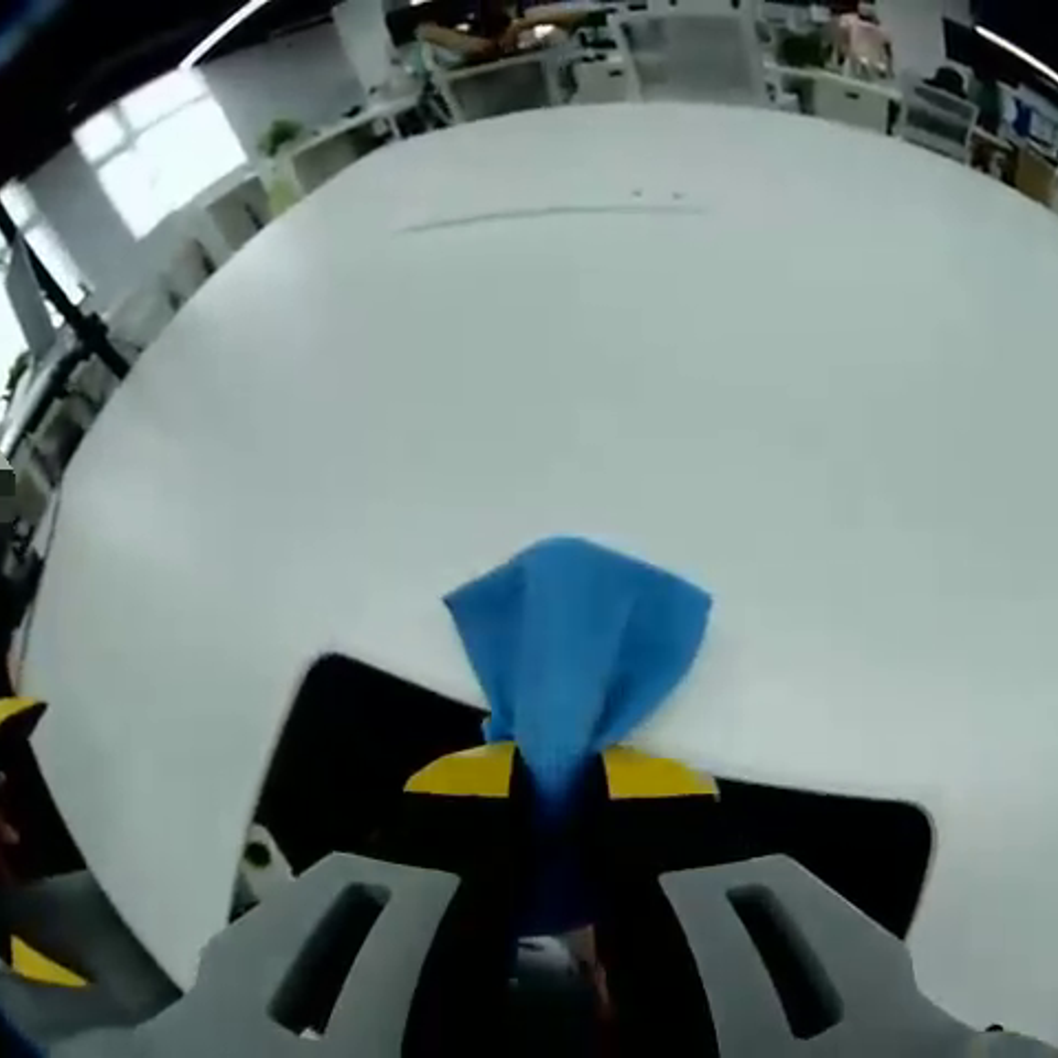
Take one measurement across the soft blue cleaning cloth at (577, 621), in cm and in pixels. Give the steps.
Physical size: about 5.6 cm
Opposite edges: (487, 723), (632, 560)
Apparent size = sqrt((632 - 487)^2 + (723 - 560)^2) = 218 px
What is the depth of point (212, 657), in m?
0.182
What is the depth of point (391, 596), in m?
0.175
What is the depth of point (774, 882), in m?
0.050
